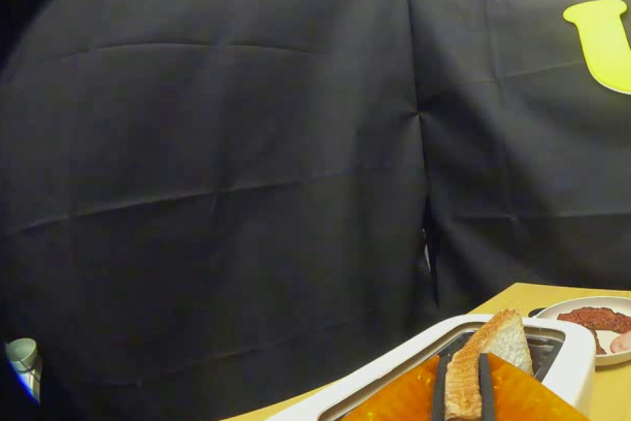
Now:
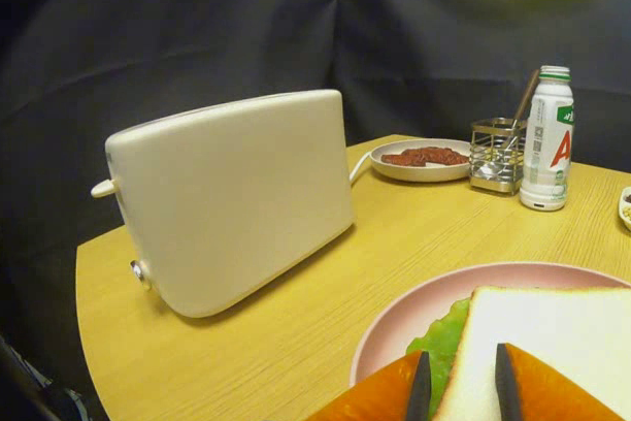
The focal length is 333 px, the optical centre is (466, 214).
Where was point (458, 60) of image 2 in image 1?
[585, 189]
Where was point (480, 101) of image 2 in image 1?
[618, 240]
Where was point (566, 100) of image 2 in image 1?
out of view
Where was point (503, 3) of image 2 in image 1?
[618, 112]
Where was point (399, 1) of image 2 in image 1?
[497, 118]
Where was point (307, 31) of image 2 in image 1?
[393, 158]
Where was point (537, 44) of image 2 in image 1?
out of view
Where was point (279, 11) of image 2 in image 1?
[355, 134]
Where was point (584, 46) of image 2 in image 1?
out of view
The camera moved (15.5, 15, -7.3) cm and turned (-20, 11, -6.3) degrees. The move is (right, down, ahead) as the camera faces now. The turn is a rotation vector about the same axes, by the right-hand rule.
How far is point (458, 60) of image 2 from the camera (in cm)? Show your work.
In image 1: (585, 189)
Lens distortion: too large to triangulate
Depth ≈ 69.6 cm
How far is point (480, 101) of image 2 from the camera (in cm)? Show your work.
In image 1: (618, 240)
Lens distortion: too large to triangulate
Depth ≈ 72.0 cm
